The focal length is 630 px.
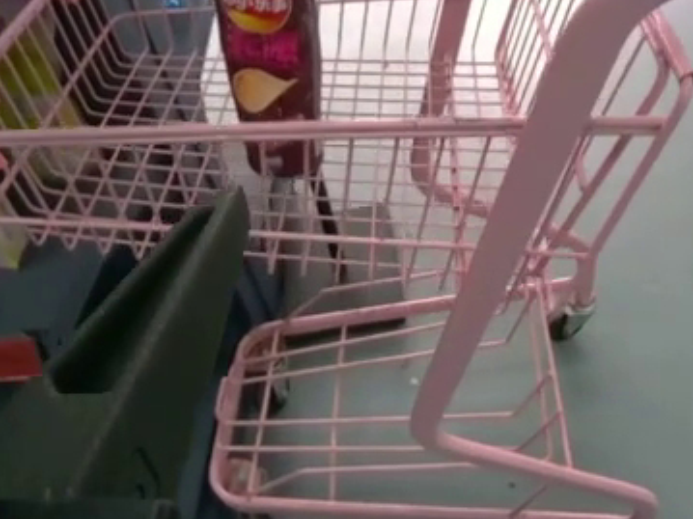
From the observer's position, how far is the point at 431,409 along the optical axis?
53.1 cm

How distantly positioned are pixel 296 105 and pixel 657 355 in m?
0.790

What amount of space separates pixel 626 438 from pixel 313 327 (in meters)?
0.507

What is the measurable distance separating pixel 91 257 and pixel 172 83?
200mm

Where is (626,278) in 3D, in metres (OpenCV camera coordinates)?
(0.499, 0.036, 1.080)

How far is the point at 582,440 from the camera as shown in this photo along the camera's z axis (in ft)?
3.054

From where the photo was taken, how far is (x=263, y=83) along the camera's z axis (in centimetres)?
46.9

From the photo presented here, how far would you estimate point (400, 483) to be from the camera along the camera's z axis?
893 millimetres

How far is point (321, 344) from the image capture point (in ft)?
3.454

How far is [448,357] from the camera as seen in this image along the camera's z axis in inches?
18.12

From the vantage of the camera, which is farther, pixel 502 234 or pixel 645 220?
pixel 645 220

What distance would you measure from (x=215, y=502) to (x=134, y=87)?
1.687ft

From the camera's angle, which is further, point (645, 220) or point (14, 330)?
point (645, 220)

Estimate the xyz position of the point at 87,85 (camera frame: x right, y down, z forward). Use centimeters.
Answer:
(-22.6, -15.5, 59.6)

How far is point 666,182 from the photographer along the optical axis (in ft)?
3.958

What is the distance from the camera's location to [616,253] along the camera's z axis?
1.117 meters

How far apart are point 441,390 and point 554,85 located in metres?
0.292

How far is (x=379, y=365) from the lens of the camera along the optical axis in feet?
3.377

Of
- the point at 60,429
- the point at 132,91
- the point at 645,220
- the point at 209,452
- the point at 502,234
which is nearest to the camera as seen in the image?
the point at 60,429

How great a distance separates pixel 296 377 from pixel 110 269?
1.402ft

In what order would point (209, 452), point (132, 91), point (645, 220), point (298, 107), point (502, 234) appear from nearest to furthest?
1. point (502, 234)
2. point (298, 107)
3. point (132, 91)
4. point (209, 452)
5. point (645, 220)

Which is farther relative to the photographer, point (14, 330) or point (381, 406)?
point (381, 406)

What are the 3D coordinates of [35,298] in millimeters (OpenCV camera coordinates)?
(-259, 31, 585)
